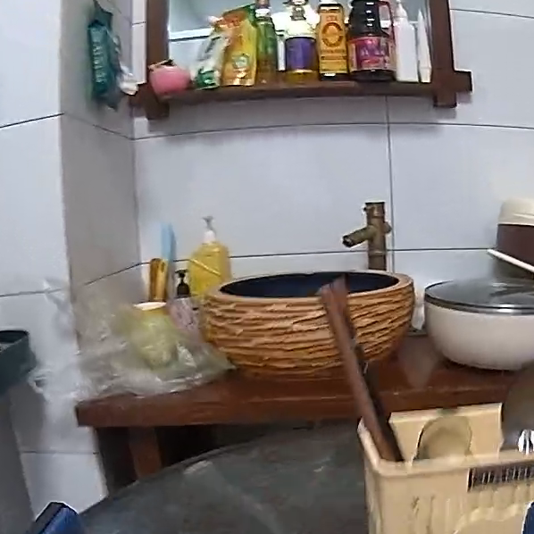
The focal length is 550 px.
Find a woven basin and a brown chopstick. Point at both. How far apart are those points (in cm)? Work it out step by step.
Woven basin: at (270, 322), depth ≈ 86.2 cm
Brown chopstick: at (334, 295), depth ≈ 32.7 cm
Gap across the image ≈ 7.4 cm
Depth gap = 86.2 - 32.7 = 53.5 cm
Total distance = sqrt(gap across the image^2 + depth gap^2) = sqrt(7.4^2 + 53.5^2) = 54.0 cm
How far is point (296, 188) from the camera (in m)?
1.226
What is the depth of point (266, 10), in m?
1.056
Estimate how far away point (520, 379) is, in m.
0.330
